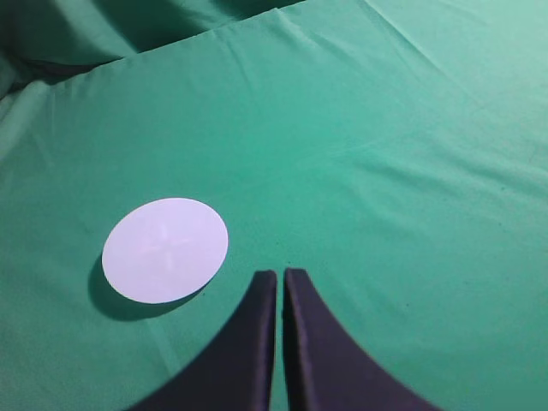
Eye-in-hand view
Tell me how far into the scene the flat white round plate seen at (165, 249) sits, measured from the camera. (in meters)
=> Maybe 0.406 meters.
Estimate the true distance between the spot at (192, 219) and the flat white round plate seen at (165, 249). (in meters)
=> That's roughly 0.040 meters.
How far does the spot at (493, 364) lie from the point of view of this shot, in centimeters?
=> Roughly 29.9 centimeters.
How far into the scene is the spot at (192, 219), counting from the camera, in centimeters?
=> Roughly 42.5 centimeters.
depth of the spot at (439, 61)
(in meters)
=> 0.535 meters from the camera.
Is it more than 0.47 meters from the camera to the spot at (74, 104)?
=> Yes
